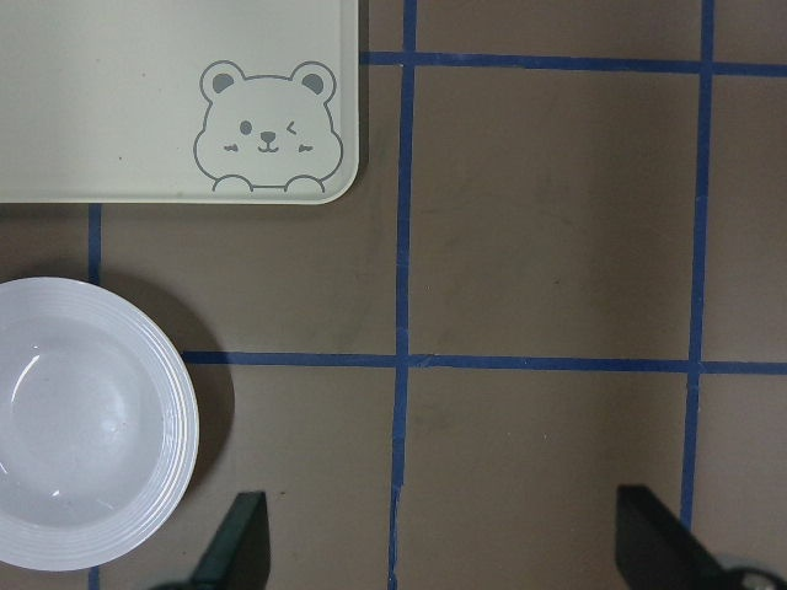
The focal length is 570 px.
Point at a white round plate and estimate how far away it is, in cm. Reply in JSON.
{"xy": [87, 423], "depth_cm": 44.3}
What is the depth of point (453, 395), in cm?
45.4
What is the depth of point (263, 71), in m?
0.44
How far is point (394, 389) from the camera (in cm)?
45.3
